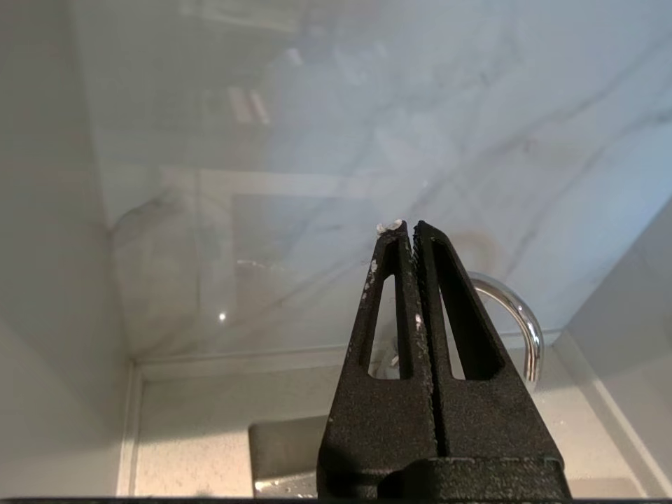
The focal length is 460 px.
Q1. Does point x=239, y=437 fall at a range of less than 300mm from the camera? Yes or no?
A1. no

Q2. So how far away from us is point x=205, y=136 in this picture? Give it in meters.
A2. Around 0.491m.

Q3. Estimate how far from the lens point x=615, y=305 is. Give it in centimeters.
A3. It's roughly 82.8cm from the lens.

